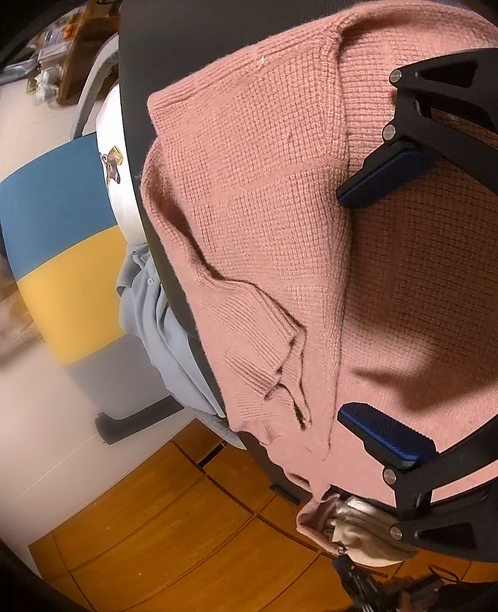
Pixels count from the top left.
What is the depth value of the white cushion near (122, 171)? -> I'd estimate 405 millimetres.
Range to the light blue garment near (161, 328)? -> It's roughly 615 millimetres from the lens.
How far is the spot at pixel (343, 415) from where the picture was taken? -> Around 102 millimetres.
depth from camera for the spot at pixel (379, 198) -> 90 millimetres or so.
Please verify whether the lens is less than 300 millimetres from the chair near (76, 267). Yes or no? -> No.
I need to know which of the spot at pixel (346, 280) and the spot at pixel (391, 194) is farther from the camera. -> The spot at pixel (346, 280), by depth.
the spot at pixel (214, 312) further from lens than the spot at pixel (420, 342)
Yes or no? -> Yes.
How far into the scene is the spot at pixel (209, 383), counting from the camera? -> 436 millimetres.
